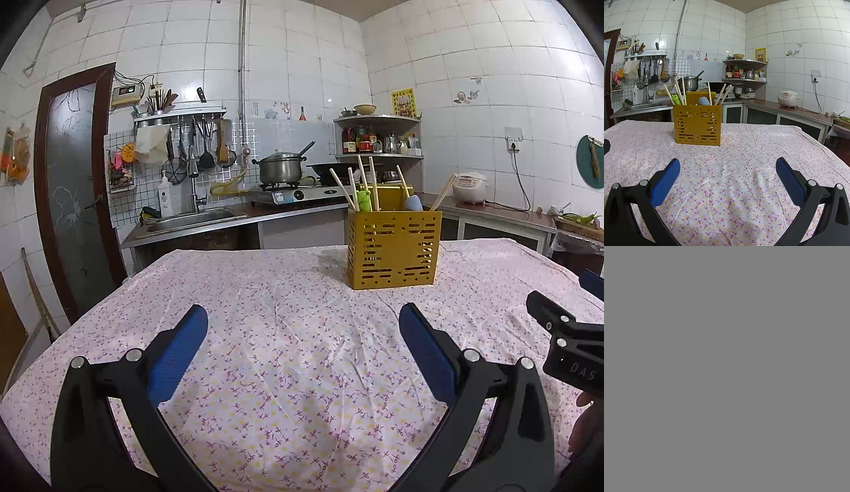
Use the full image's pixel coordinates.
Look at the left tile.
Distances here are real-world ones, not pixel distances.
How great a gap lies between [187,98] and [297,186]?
0.937 metres

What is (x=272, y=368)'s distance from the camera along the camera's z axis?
0.214m

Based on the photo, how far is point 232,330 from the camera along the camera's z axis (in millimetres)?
272

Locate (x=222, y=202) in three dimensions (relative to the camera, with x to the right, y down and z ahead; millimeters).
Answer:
(-515, -250, 1435)

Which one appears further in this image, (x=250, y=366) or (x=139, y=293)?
(x=139, y=293)

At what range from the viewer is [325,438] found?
0.439 ft

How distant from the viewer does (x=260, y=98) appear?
4.623 feet

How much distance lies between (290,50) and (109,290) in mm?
2211

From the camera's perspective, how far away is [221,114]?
1253 millimetres

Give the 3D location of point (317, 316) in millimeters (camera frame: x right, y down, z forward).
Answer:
(21, 100, 302)

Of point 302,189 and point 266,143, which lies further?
point 266,143

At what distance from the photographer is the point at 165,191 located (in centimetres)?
118.3

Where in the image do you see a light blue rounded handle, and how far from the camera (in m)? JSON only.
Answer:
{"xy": [413, 202], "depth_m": 0.329}

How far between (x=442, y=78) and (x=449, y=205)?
1140 mm

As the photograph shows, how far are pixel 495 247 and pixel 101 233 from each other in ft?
6.148

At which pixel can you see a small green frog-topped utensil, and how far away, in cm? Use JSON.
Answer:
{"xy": [363, 200], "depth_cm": 32.0}

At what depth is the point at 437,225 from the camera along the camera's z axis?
1.102ft

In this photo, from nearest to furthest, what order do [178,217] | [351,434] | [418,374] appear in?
[351,434] < [418,374] < [178,217]

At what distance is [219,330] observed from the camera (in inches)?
10.69

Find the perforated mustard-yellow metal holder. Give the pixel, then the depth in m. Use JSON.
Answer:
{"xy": [394, 250], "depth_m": 0.349}
